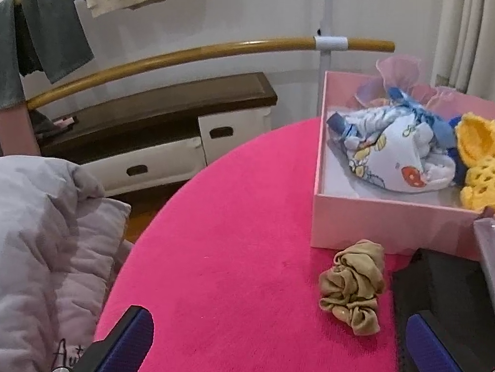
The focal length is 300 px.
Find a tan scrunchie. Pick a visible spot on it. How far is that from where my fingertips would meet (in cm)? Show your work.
Where the fingertips would meet: pixel (277, 302), depth: about 13.1 cm
Tan scrunchie: pixel (353, 286), depth: about 16.2 cm
Ahead = object depth - fingertip depth = 16.2 - 13.1 = 3.1 cm
Right of the fingertips: about 4.2 cm
Down from the fingertips: about 0.0 cm
Straight-line distance = sqrt(ahead^2 + right^2 + down^2) = sqrt(3.1^2 + 4.2^2 + 0.0^2) = 5.2 cm
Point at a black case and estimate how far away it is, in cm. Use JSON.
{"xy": [454, 298], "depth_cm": 14.9}
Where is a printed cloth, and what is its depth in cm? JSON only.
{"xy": [394, 162], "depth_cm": 21.0}
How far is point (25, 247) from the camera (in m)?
0.277
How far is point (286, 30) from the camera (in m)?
1.232
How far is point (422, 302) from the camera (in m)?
0.157
